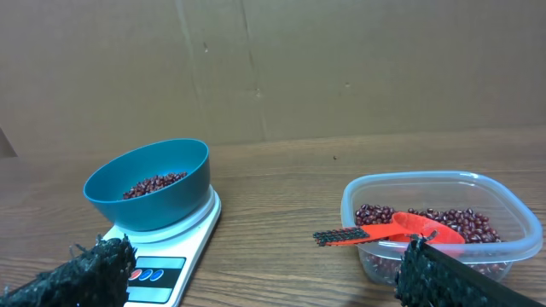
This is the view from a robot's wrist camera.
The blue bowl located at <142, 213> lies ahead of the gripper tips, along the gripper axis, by 18.9 cm.
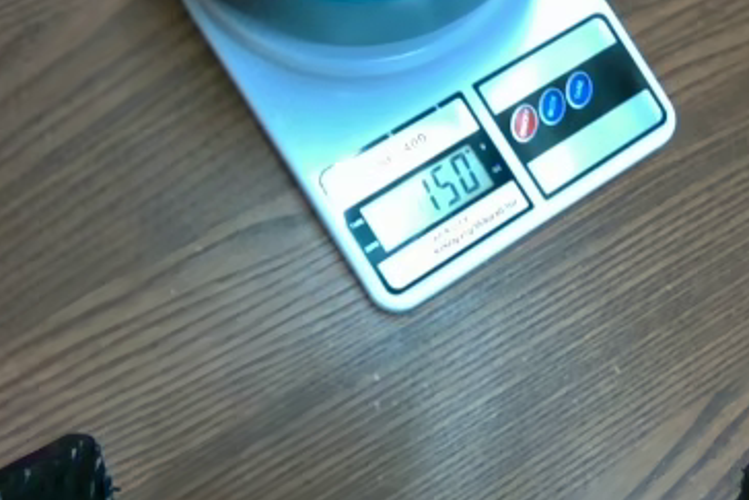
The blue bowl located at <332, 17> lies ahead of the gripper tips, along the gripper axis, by 14.3 cm.
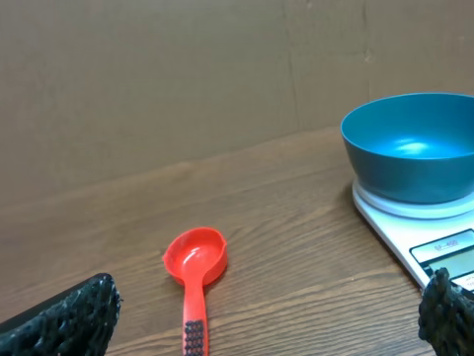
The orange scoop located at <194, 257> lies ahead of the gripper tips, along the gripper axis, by 20.4 cm.
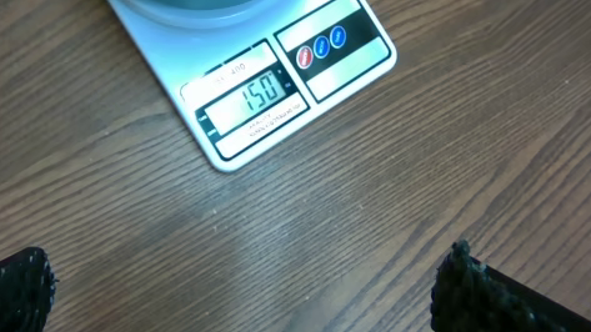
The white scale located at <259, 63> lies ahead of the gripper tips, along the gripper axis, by 18.8 cm.
